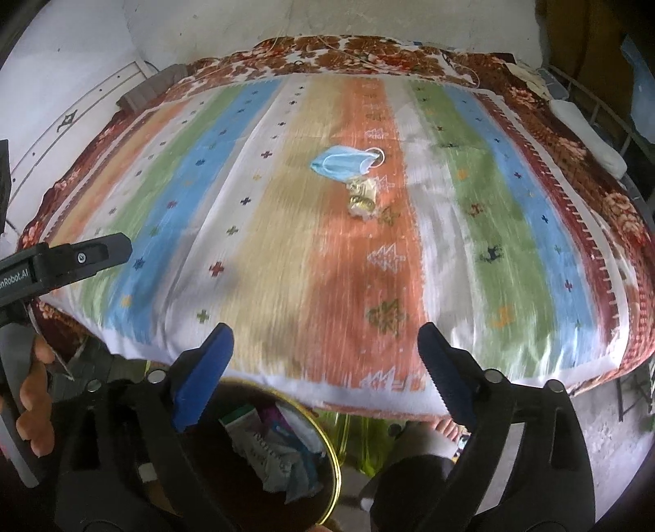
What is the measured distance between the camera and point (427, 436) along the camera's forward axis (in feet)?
1.155

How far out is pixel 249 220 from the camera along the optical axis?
31.9 cm

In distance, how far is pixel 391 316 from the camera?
0.240 meters

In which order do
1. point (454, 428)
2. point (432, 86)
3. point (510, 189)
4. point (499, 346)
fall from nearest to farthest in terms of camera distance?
1. point (499, 346)
2. point (510, 189)
3. point (454, 428)
4. point (432, 86)

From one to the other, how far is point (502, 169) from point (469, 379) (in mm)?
450

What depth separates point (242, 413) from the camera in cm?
36.5

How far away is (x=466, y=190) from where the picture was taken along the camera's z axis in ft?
1.097

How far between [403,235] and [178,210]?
1.111ft

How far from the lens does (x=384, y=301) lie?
0.818 feet

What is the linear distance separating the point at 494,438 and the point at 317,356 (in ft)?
0.648

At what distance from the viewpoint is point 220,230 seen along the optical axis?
1.034ft

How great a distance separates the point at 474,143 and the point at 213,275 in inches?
20.45

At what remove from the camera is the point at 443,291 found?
25.3 cm

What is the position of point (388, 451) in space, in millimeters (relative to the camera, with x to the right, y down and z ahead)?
(133, 405, 404)

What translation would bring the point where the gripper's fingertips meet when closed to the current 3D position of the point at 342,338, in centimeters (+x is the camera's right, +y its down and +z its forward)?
(1.5, 3.9, 10.4)

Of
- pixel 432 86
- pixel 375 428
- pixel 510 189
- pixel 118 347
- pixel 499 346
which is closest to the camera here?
pixel 499 346

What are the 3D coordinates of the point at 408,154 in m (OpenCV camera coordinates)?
(0.141, -0.176, 0.385)

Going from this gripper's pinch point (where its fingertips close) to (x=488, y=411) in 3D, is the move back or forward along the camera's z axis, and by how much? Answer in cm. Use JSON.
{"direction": "back", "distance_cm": 7.6}

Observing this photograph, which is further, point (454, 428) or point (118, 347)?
point (454, 428)

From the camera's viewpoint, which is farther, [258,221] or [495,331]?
[258,221]

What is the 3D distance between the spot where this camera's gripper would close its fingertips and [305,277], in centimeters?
14.1

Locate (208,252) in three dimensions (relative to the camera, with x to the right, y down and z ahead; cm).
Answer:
(-14.7, -0.8, 29.5)

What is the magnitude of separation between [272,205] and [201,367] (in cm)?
27.9

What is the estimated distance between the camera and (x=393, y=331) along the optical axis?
233mm

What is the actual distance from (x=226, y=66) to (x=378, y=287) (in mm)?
1145

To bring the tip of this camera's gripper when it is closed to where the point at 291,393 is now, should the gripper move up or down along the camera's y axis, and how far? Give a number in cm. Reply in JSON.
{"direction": "down", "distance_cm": 11.3}
